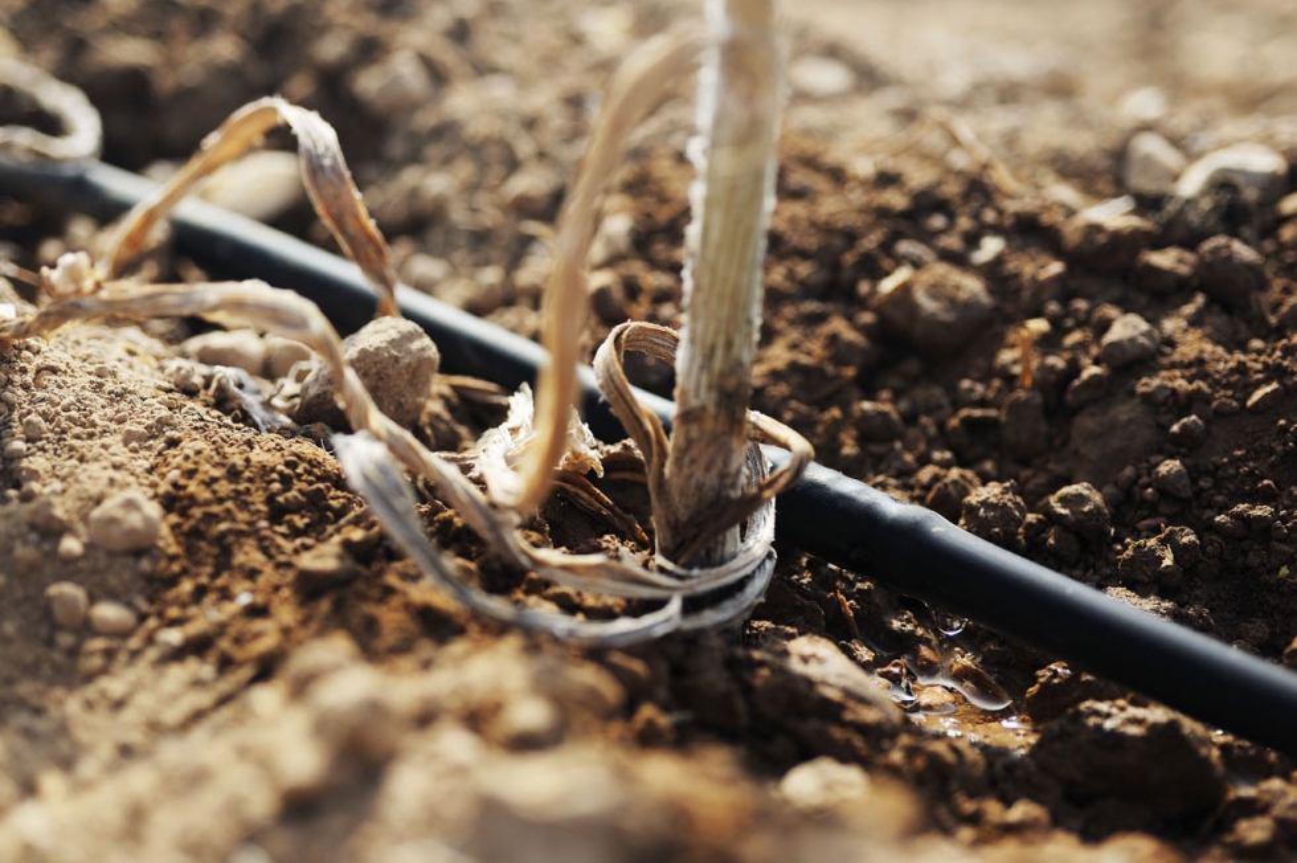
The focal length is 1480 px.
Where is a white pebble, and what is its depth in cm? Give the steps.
Pixel: (257, 184)
Edges: (195, 192), (301, 179)
Apparent size = sqrt((301 - 195)**2 + (192 - 179)**2) = 107 px
Actual size ~ 3.1 cm
Depth = focal length * actual size / apparent size = 1480 * 3.1 / 107 = 42.9 cm
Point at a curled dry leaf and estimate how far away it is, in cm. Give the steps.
Pixel: (579, 237)
Edges: (515, 507), (654, 39)
Apparent size = sqrt((654 - 515)**2 + (507 - 39)**2) = 488 px
Actual size ~ 7.7 cm
Depth = focal length * actual size / apparent size = 1480 * 7.7 / 488 = 23.4 cm
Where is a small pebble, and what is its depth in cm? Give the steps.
Pixel: (379, 371)
Edges: (293, 417), (436, 347)
Apparent size = sqrt((436 - 293)**2 + (417 - 347)**2) = 159 px
Actual size ~ 3.3 cm
Depth = focal length * actual size / apparent size = 1480 * 3.3 / 159 = 30.7 cm
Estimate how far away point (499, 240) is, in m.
0.417
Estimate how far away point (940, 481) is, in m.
0.336
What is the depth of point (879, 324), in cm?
36.9
